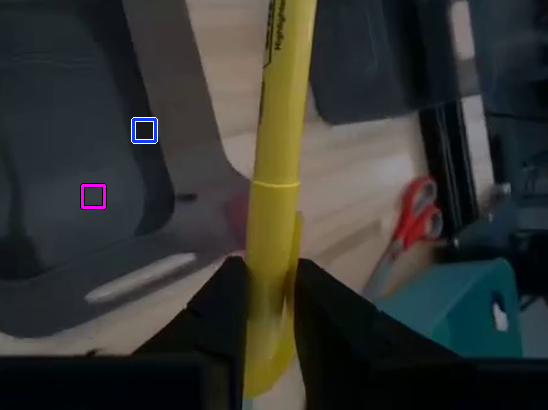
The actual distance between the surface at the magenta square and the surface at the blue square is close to 5 cm.
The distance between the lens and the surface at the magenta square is 23 cm.
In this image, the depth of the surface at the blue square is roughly 25 cm.
